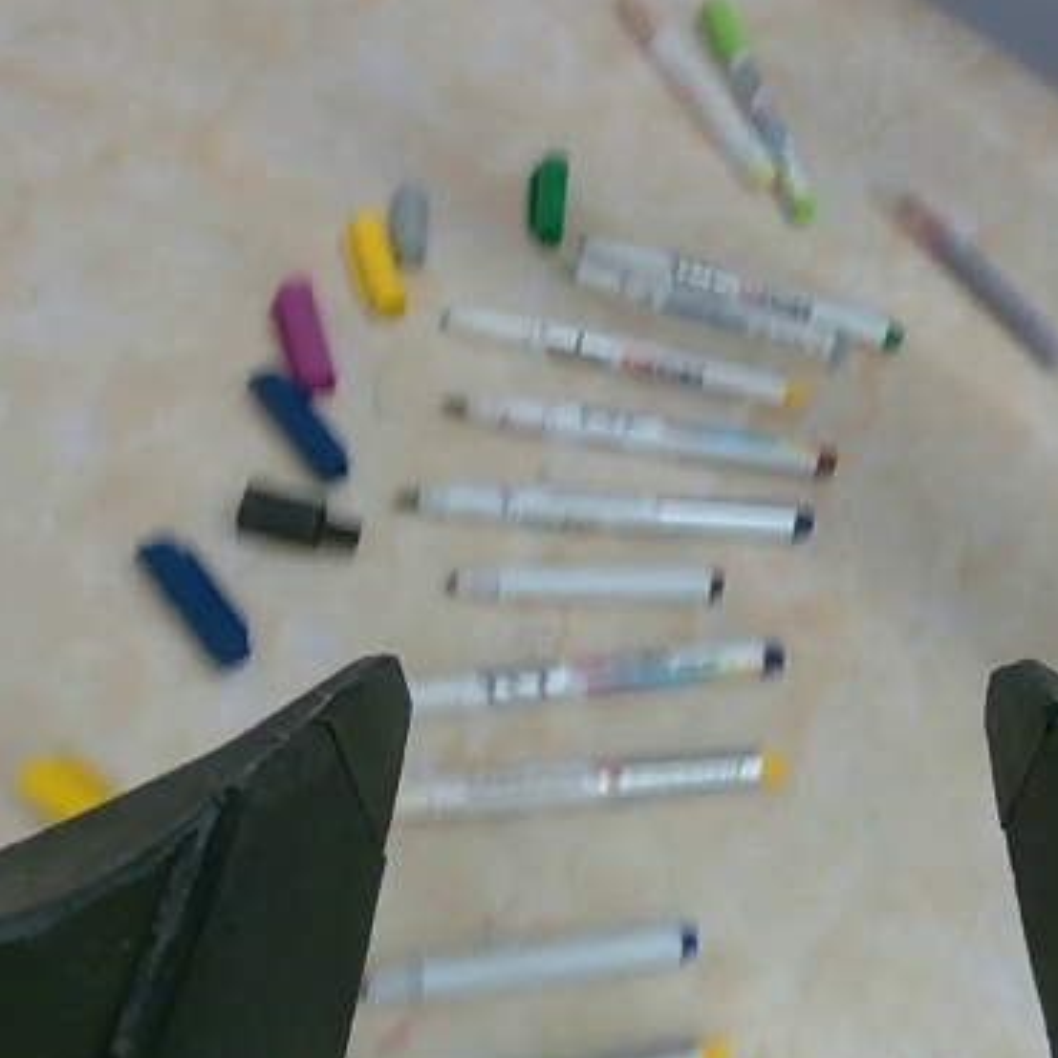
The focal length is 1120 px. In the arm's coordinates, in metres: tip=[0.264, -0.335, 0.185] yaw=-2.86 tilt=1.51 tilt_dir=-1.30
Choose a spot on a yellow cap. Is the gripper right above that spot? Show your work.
Yellow cap: pixel (58, 787)
Spot straight below the gripper: (541, 1010)
Error right in the image: about -0.122 m
Error up in the image: about 0.037 m
Image right, in the arm's axes = (cos(yaw), sin(yaw)) = (cos(-2.86), sin(-2.86)) = (-0.961, -0.278)
Image up, in the arm's axes = (-sin(yaw), cos(yaw)) = (0.278, -0.961)
Move = error right * image right + error up * image up = -0.122 * (-0.961, -0.278) + 0.037 * (0.278, -0.961) = (0.128, -0.002) m
Goal = tip + move = (0.264, -0.335) + (0.128, -0.002) = (0.392, -0.337) m
Distance to move = sqrt(0.128^2 + (-0.002)^2) = 0.128 m
Lined up (within 0.02 m)? 0.128 >= 0.02, so no
